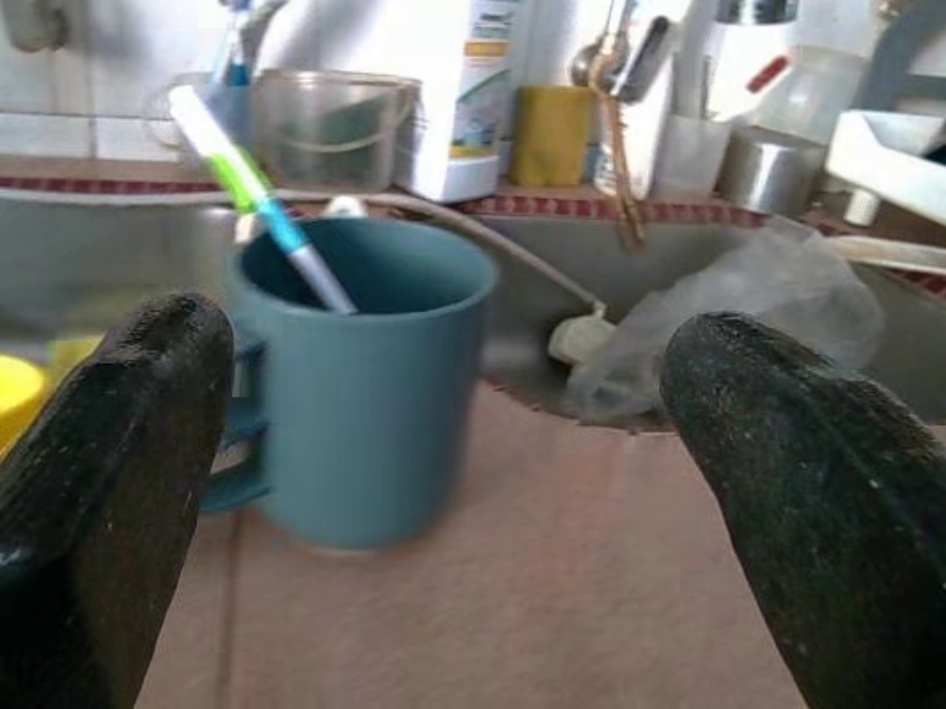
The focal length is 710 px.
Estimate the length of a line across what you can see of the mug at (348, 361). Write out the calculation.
True span ≈ 11.3 cm
Edge pixels: (314, 542), (375, 220)
Apparent span = √((375 - 314)² + (542 - 220)²) = 328 px
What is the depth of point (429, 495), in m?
0.230
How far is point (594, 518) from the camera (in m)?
0.265
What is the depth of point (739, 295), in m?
0.601
